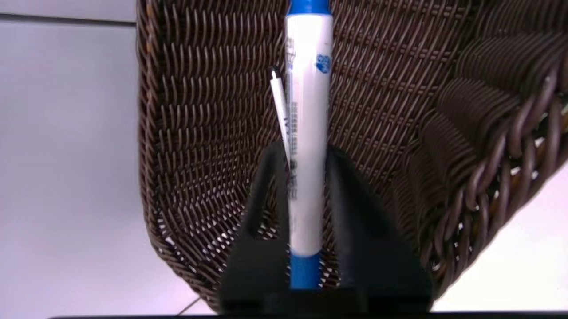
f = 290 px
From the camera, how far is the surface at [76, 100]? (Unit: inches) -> 6.8 inches
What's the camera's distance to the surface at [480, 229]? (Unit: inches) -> 3.8 inches
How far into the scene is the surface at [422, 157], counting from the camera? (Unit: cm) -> 16.4 centimeters
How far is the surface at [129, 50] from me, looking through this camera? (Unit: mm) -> 177 millimeters
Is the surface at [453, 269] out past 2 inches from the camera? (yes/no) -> Yes
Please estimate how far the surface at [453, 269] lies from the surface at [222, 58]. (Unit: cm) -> 18.2 centimeters
